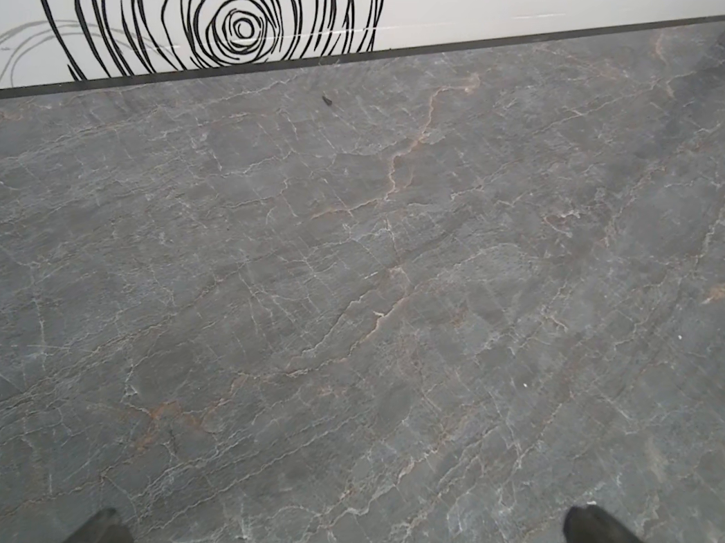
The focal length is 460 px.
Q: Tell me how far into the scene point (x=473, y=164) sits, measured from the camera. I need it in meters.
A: 0.42 meters
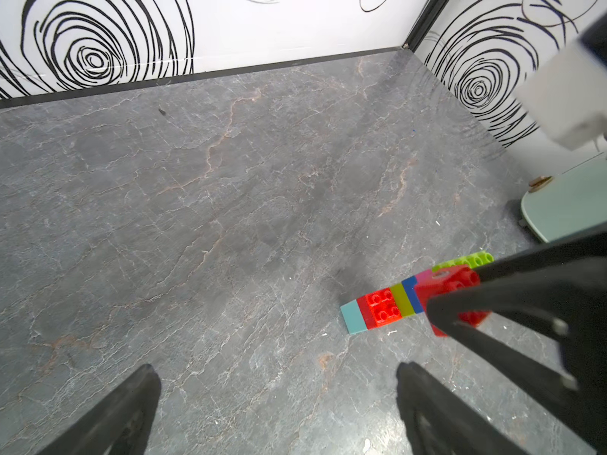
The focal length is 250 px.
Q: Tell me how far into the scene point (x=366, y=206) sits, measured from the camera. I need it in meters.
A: 0.41 meters
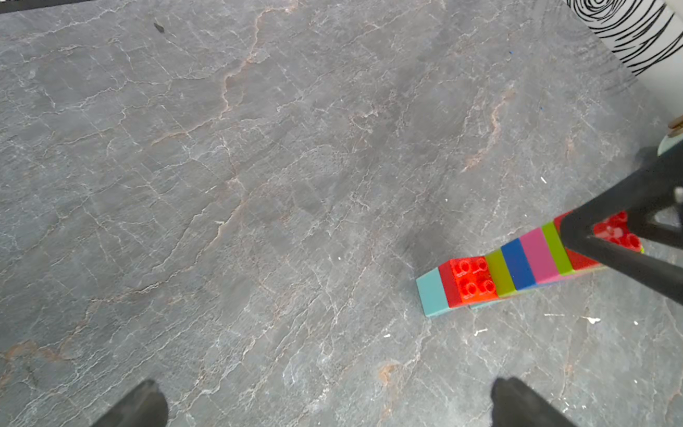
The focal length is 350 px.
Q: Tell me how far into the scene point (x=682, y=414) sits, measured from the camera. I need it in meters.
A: 0.36 meters
